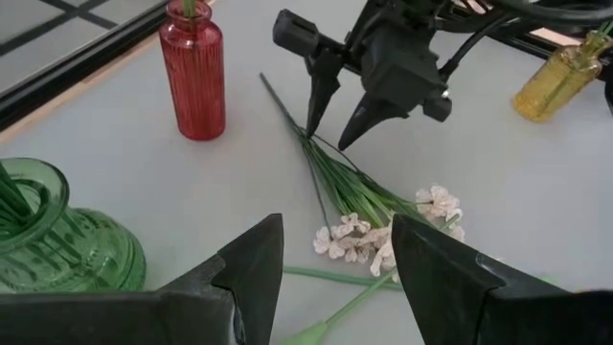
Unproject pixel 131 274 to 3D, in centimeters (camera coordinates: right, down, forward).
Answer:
(-11.8, 6.6, 20.5)

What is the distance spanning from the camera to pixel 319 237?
0.981 ft

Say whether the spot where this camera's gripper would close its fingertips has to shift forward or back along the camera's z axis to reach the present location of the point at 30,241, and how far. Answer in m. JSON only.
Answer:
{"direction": "forward", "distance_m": 0.022}

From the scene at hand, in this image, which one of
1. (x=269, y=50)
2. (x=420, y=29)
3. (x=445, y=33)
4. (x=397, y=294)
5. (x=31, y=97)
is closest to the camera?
(x=420, y=29)

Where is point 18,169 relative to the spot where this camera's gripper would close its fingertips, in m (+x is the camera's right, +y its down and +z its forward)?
(-0.146, -0.022, 0.033)

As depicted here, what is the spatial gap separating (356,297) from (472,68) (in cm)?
46.7

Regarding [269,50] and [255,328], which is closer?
[255,328]

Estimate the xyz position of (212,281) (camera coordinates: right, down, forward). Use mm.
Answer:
(-19, 21, 62)

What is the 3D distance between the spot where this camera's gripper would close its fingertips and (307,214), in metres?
0.204

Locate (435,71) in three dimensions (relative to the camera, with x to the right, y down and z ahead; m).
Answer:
(0.092, -0.077, 0.227)

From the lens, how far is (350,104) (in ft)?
1.381

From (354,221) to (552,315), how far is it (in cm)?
25.4

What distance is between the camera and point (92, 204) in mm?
275

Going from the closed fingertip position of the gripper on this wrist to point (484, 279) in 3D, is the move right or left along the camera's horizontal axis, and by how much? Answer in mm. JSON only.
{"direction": "right", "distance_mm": 25}

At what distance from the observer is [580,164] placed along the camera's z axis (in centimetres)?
44.9

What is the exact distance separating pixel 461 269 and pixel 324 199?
25.4 centimetres

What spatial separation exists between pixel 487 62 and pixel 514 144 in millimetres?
202

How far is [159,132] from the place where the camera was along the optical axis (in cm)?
33.4

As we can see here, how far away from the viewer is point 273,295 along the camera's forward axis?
0.090 m

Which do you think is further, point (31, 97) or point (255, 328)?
point (31, 97)

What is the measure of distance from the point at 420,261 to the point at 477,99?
0.493m

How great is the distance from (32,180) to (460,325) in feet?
0.594

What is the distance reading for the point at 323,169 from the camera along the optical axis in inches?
13.18

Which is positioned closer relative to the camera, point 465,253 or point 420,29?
point 465,253

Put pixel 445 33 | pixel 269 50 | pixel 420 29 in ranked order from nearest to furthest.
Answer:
pixel 420 29 → pixel 269 50 → pixel 445 33

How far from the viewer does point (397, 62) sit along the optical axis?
21.4 cm

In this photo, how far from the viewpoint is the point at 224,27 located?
46.8 centimetres
